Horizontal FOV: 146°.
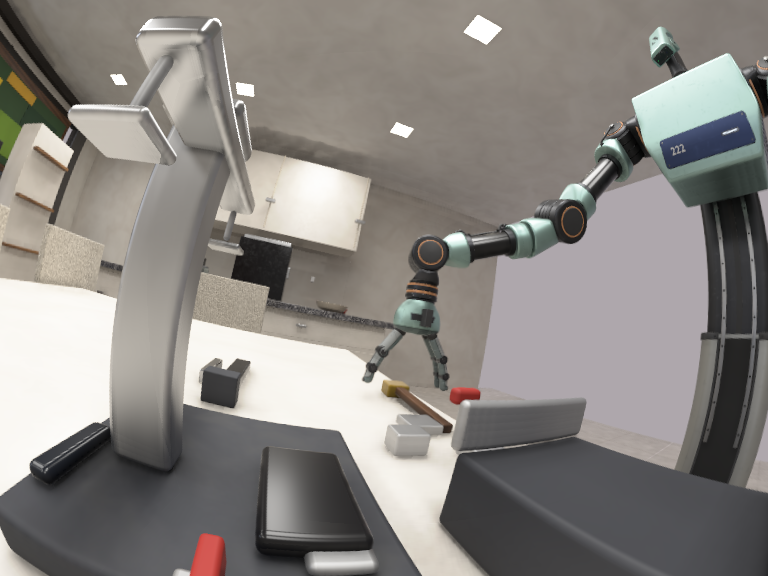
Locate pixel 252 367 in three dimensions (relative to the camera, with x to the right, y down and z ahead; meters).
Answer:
(-0.261, 0.158, 0.545)

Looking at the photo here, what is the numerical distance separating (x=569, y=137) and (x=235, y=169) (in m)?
3.318

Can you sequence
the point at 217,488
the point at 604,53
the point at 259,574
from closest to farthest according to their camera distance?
the point at 259,574, the point at 217,488, the point at 604,53

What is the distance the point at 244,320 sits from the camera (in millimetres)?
1605

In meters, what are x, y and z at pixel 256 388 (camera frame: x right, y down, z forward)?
(-0.195, 0.154, 0.416)

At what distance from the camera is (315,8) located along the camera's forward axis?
1503 millimetres

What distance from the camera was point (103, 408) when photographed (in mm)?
179

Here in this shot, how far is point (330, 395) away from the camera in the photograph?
47.8 cm

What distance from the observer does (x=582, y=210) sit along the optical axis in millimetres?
526

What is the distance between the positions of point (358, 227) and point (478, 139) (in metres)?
1.749

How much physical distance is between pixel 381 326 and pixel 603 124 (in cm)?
296.3

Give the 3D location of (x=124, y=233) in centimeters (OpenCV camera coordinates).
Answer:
(-385.1, -80.9, 325.5)

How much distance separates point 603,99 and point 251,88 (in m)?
3.386

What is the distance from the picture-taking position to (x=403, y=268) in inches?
181.66

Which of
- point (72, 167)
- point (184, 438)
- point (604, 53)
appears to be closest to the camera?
point (184, 438)

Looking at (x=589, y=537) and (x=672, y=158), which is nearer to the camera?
(x=589, y=537)

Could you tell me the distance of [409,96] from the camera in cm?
245.2

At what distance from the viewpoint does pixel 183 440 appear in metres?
0.153

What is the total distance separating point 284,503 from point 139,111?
0.502 ft

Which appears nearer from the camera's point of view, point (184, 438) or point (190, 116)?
point (190, 116)

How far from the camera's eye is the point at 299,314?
107.37 inches

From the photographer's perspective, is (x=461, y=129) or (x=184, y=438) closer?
(x=184, y=438)

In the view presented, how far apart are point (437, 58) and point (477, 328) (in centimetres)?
416.8
